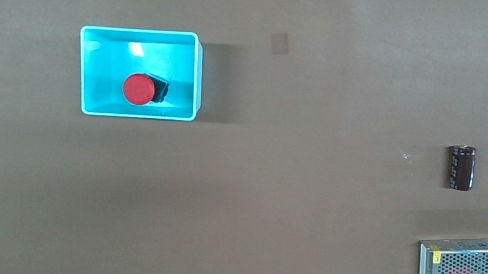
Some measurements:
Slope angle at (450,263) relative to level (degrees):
2
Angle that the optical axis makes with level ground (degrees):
81
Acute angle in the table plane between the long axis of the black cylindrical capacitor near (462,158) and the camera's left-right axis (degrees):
88
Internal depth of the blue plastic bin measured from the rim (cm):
6.8
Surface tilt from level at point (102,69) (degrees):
83
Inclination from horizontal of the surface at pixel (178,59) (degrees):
1
